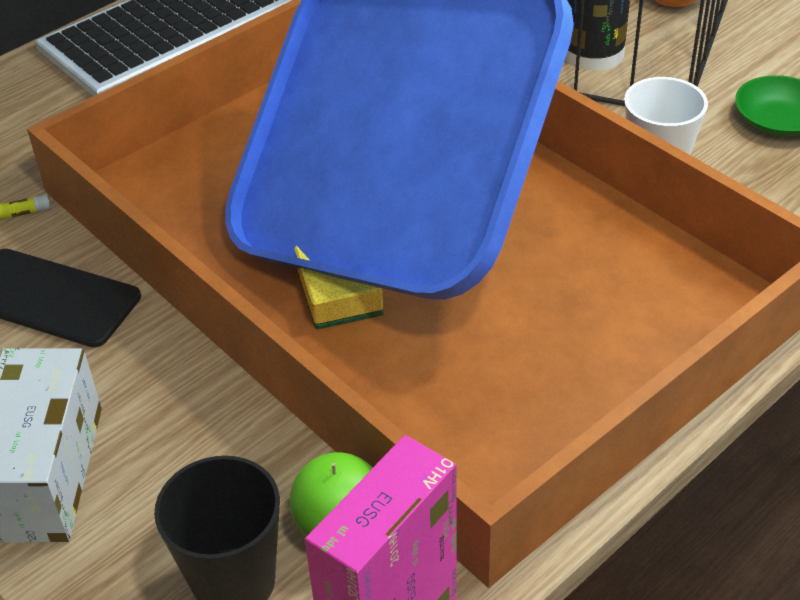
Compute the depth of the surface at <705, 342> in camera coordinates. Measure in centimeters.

around 94.6 cm

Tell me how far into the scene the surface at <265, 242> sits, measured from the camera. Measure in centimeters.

around 111.7 cm

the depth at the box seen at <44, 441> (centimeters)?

around 90.2 cm

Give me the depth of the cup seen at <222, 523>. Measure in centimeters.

around 89.8 cm

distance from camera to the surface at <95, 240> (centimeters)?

around 116.3 cm

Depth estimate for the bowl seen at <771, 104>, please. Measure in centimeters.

around 127.0 cm

